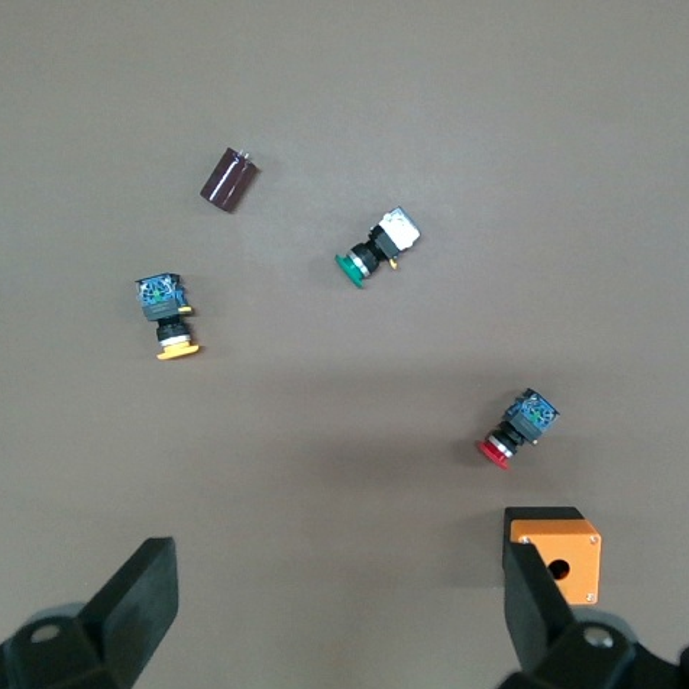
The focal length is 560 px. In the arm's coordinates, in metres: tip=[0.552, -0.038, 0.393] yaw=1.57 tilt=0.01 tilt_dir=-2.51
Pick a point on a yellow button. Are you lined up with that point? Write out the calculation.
Yellow button: pixel (168, 319)
Where the gripper would land: (370, 366)
Error right in the image ≈ -0.189 m
Error up in the image ≈ 0.052 m
Image right, in the arm's axes = (cos(yaw), sin(yaw)) = (cos(1.57), sin(1.57)) = (0.001, 1.000)
Image up, in the arm's axes = (-sin(yaw), cos(yaw)) = (-1.000, 0.001)
Move = error right × image right + error up × image up = -0.189 × (0.001, 1.000) + 0.052 × (-1.000, 0.001) = (-0.052, -0.189) m
Goal = tip + move = (0.552, -0.038) + (-0.052, -0.189) = (0.500, -0.227) m
Length of the move = √((-0.052)² + (-0.189)²) = 0.196 m
Lined up (within 0.02 m)? 0.196 ≥ 0.02, so no
